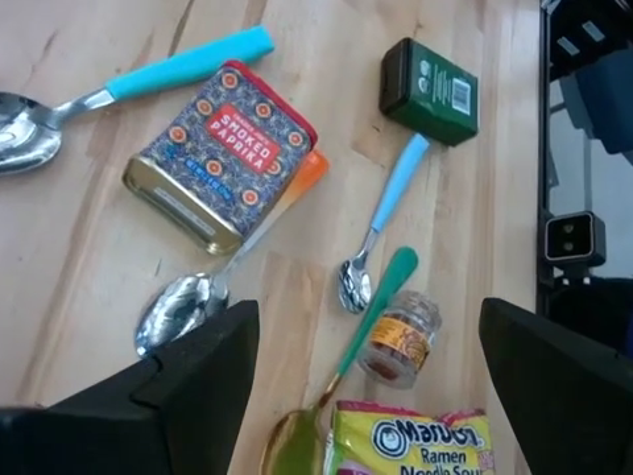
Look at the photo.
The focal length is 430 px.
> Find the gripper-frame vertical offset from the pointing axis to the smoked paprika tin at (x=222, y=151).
Go 25 mm up.
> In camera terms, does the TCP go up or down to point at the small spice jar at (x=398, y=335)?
Down, as the camera sees it.
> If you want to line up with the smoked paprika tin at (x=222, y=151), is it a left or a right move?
Left, I think.
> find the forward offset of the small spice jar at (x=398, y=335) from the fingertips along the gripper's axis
About 129 mm, forward only.
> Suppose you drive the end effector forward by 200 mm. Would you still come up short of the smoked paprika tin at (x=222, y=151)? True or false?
False.
